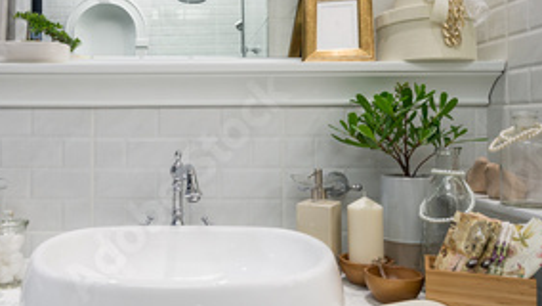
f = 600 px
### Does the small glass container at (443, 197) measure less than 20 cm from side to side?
Yes.

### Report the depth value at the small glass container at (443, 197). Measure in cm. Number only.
100.2

